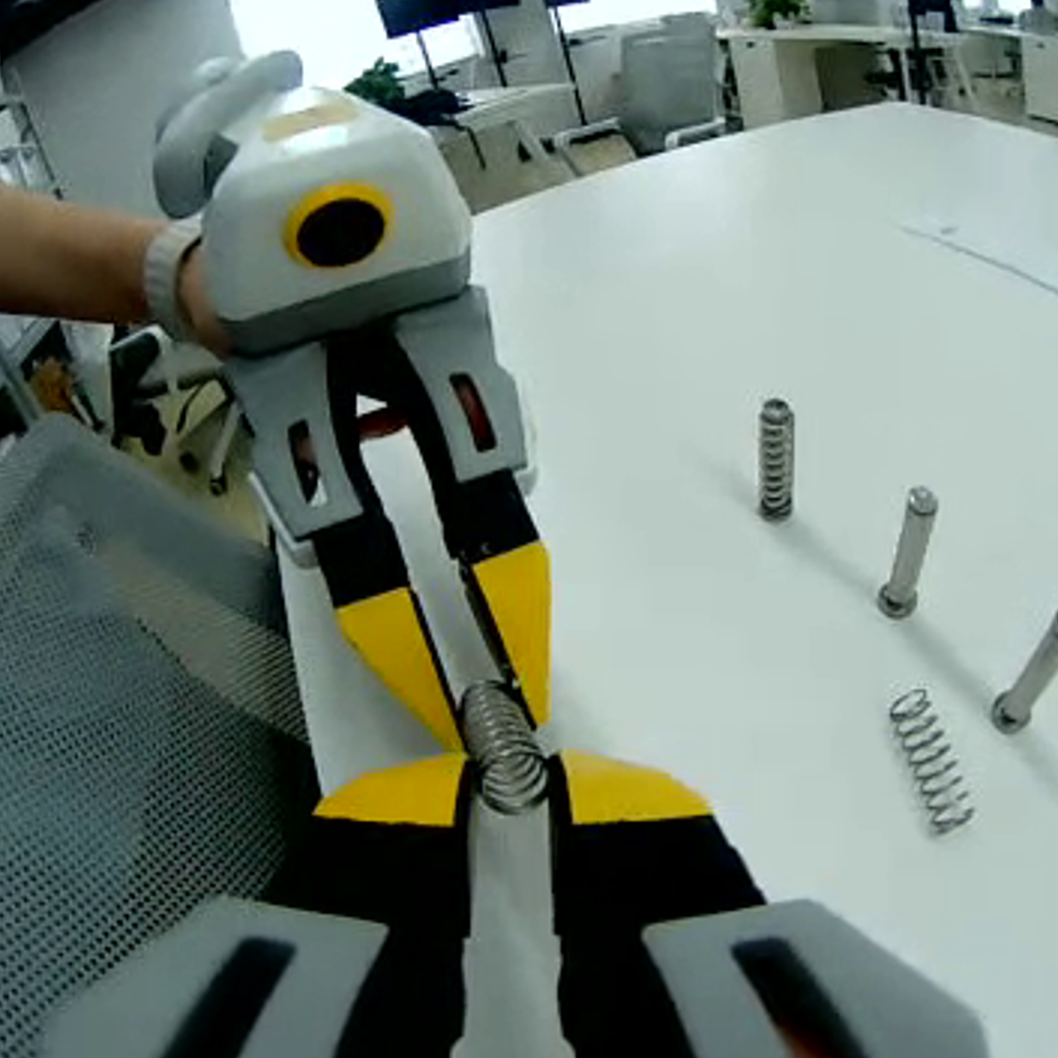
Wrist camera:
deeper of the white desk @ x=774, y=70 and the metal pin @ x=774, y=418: The white desk.
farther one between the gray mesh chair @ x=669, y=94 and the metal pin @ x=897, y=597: The gray mesh chair.
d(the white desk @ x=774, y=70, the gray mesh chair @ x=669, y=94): 135.1 cm.
